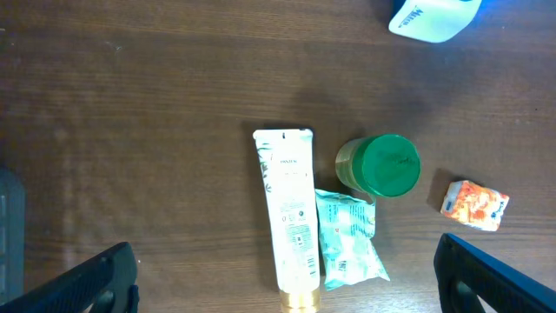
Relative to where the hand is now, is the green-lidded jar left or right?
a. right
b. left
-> a
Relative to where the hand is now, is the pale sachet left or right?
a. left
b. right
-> b
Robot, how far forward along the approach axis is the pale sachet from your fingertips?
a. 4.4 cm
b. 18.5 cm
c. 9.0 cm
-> b
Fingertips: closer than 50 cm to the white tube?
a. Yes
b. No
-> a
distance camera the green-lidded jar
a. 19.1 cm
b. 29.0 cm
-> b
